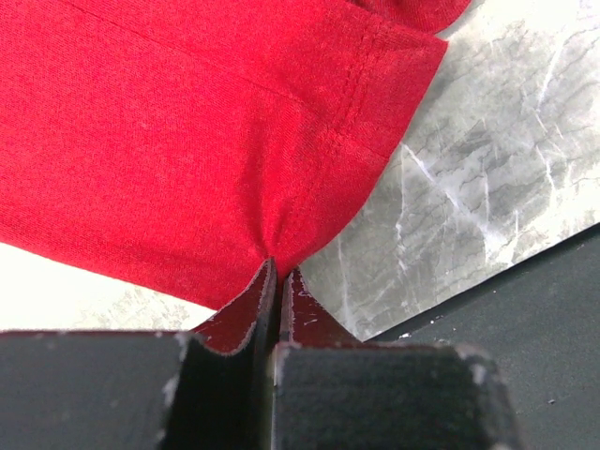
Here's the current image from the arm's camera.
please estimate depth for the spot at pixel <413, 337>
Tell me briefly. Looks like 16.0 centimeters.
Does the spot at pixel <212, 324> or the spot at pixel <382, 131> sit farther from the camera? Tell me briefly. Farther: the spot at pixel <382, 131>
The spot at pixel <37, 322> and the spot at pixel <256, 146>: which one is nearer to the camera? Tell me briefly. Should be the spot at pixel <256, 146>.
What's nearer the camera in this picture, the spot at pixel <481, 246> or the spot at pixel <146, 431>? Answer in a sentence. The spot at pixel <146, 431> is the nearer one.
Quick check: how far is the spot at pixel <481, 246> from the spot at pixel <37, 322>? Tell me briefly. Looks like 19.8 centimeters.
